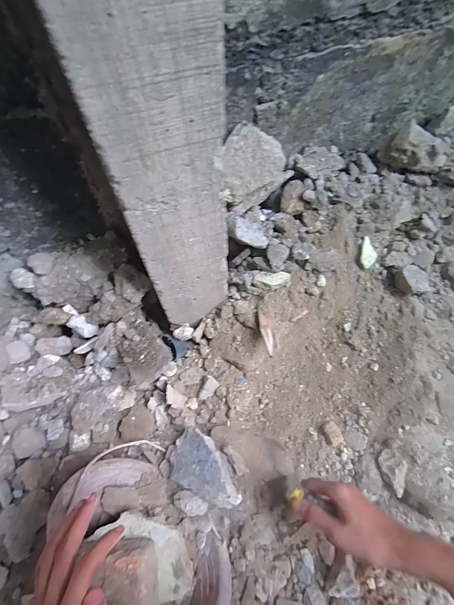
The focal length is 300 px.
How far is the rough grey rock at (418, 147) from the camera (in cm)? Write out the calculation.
Endpoints: (391, 137), (439, 169)
Physical size ~ 10.3 cm
Size in the image = sqrt((439 - 391)**2 + (169 - 137)**2) = 58 px
Distance from the camera = focal length * physical size / size in the image = 300 * 10.3 / 58 = 53.3 cm
